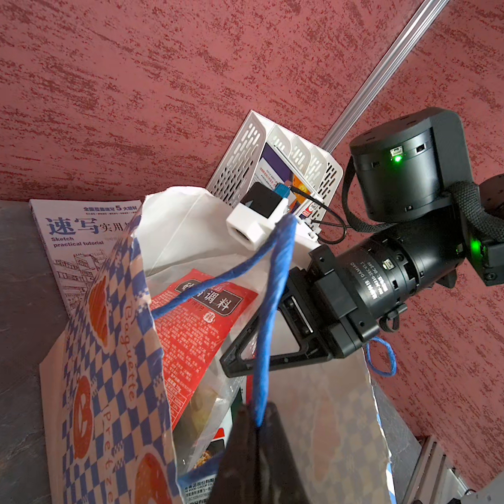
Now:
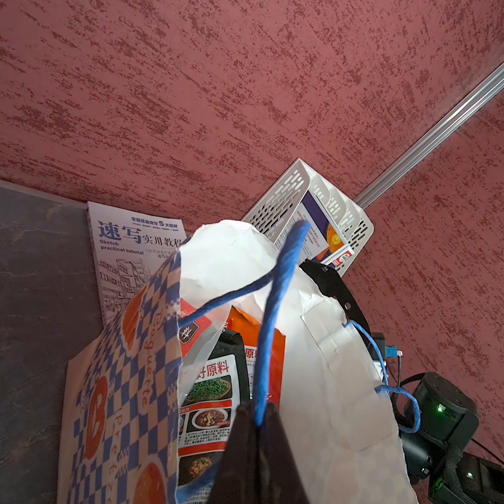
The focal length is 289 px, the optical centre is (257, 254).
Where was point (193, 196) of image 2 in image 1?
[148, 173]
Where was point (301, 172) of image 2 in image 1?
[257, 125]
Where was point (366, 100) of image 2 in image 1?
[311, 31]
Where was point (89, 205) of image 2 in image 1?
[33, 203]
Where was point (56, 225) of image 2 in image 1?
out of view
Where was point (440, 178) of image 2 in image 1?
[402, 104]
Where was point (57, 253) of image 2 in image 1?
[5, 261]
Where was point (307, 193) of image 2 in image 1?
[265, 146]
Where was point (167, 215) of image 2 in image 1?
[124, 198]
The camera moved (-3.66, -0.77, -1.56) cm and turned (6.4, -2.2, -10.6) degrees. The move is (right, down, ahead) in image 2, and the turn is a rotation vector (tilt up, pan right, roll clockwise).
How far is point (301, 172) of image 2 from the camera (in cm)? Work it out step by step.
In image 1: (257, 125)
Lens distortion: small, but non-square pixels can throw off triangulation
Depth by eye ≈ 66.3 cm
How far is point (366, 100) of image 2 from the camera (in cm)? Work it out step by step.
In image 1: (311, 31)
Lens distortion: small, but non-square pixels can throw off triangulation
Depth by eye ≈ 61.5 cm
